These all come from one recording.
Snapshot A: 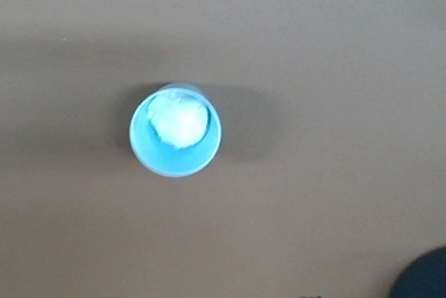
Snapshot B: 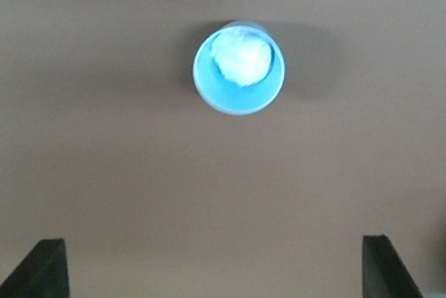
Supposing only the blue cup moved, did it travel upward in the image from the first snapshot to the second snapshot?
Yes

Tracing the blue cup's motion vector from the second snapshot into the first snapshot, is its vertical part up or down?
Down

